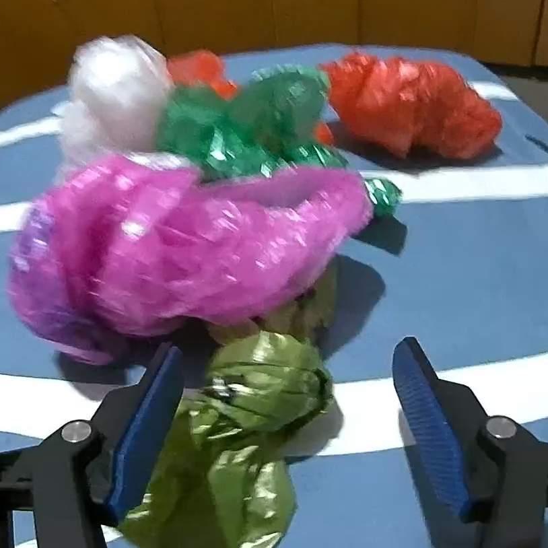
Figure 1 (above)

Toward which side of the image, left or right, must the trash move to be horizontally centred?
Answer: right
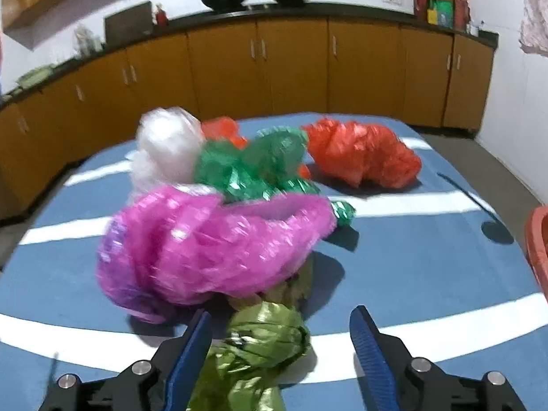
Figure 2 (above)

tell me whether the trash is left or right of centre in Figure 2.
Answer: left
